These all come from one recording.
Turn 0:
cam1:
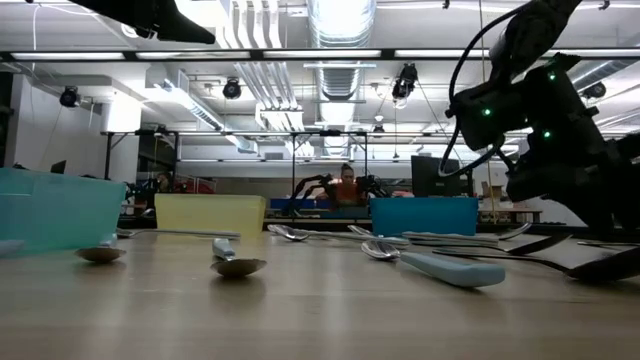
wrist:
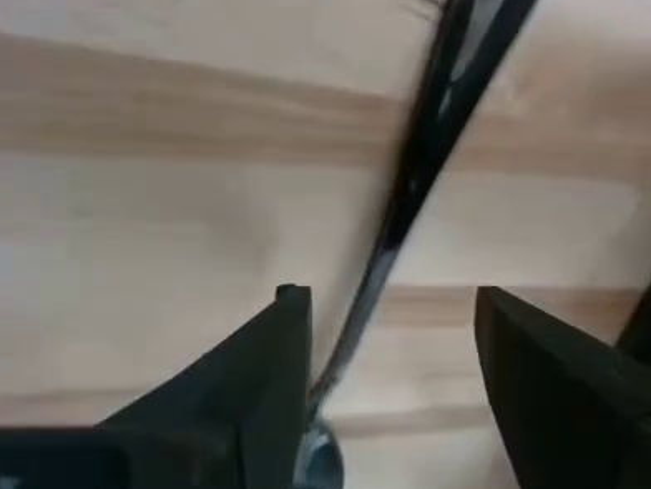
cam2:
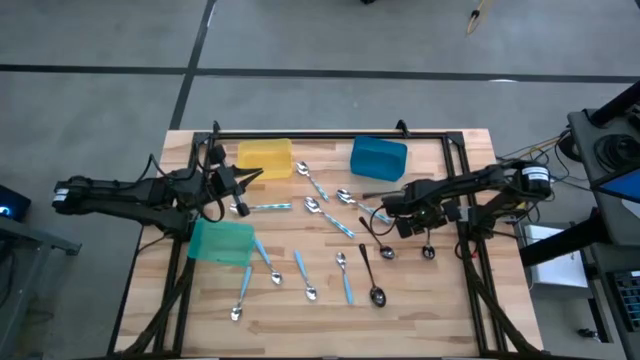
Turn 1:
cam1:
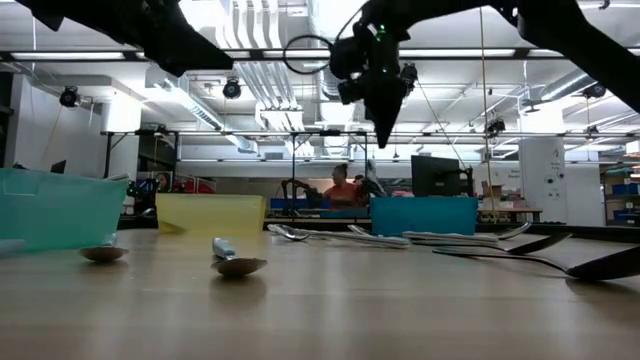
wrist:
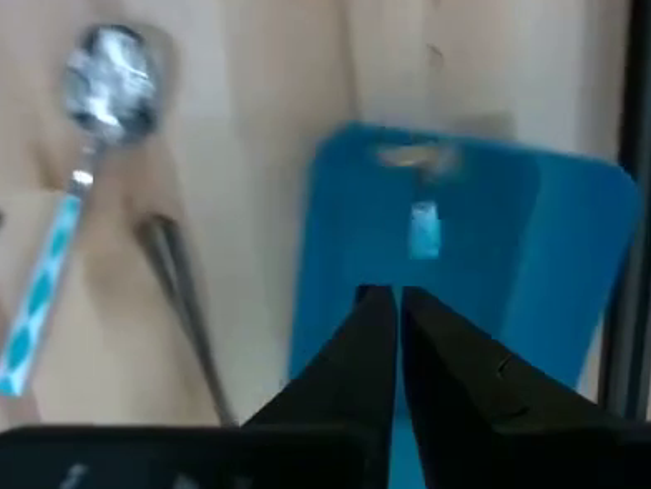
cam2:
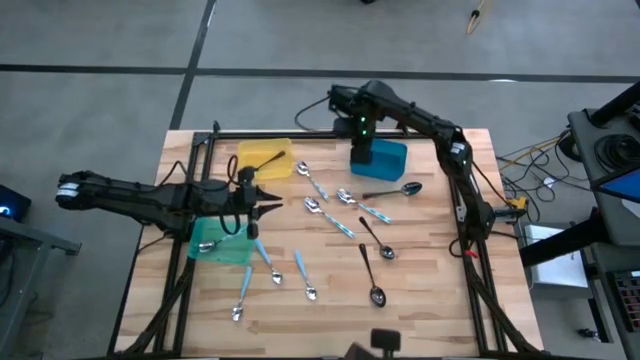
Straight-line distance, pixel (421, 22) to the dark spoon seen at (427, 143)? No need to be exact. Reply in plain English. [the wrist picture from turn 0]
I'd say 2 cm.
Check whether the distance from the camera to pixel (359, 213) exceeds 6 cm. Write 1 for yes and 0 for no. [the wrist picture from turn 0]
1
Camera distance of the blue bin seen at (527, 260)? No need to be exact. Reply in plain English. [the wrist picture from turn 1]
About 27 cm.
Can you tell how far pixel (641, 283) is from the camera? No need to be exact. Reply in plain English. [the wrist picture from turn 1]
That's 28 cm.
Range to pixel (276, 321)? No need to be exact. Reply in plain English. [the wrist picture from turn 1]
Roughly 29 cm from the viewpoint.
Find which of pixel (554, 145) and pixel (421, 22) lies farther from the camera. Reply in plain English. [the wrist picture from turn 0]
Probably pixel (554, 145).
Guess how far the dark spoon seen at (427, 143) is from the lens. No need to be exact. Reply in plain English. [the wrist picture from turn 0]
Around 11 cm.
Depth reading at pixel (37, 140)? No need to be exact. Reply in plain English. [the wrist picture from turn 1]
Roughly 26 cm from the viewpoint.
